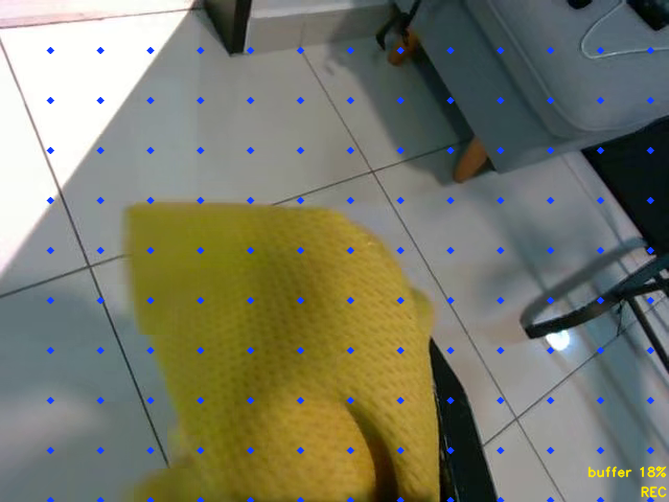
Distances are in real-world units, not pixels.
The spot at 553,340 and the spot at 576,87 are 52.6 cm apart.
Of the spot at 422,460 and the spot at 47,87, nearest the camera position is the spot at 422,460.
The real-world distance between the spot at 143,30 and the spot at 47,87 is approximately 22.4 cm.
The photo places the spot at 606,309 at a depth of 80.7 cm.
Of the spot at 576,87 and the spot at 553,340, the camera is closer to the spot at 576,87.
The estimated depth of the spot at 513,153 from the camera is 78.0 cm.
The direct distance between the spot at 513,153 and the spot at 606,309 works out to 34.8 cm.
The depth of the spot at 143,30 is 86.9 cm.
